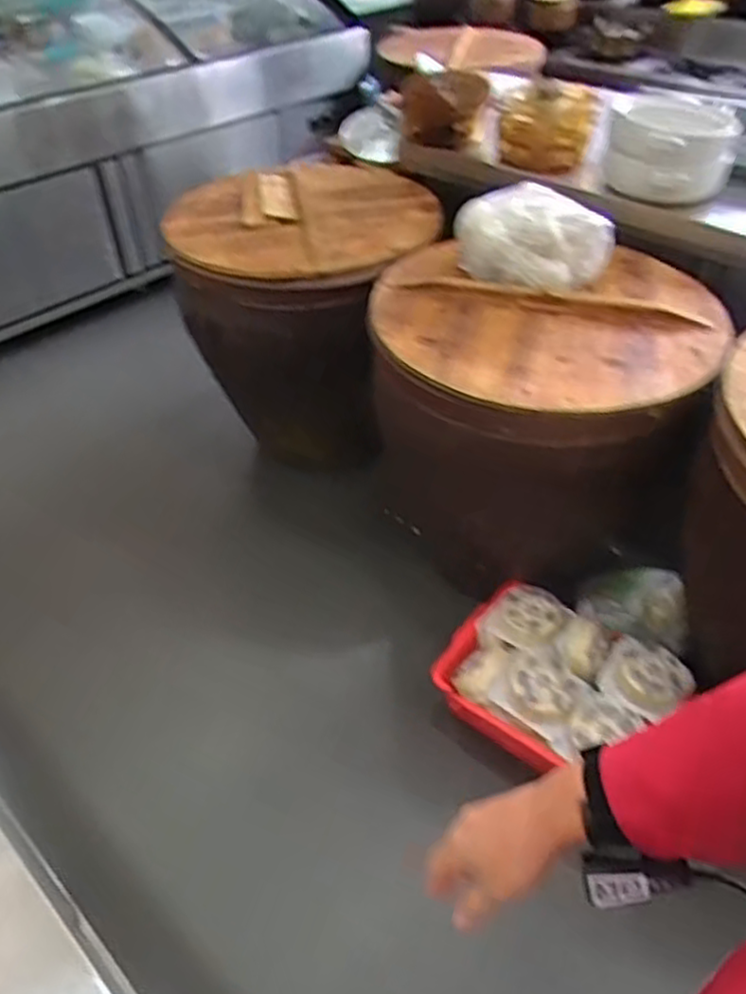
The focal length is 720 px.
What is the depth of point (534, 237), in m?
1.504
